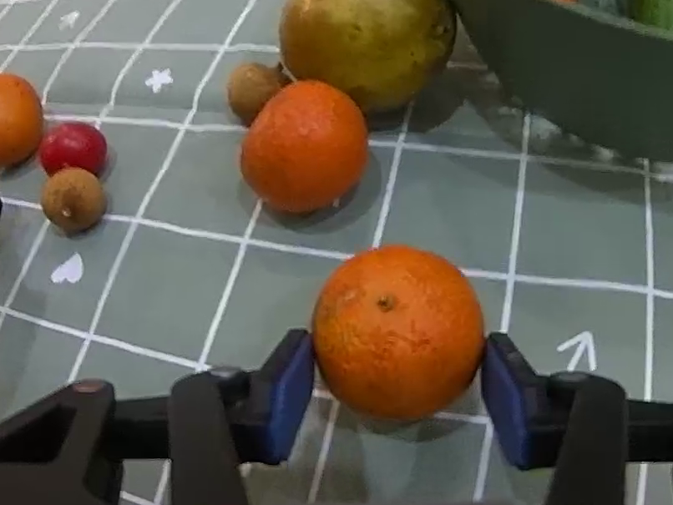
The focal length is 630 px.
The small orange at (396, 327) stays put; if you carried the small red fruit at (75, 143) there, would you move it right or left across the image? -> right
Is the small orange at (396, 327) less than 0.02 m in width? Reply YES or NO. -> NO
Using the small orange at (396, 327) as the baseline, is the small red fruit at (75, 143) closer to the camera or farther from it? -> farther
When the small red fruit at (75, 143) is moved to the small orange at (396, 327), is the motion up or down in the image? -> down
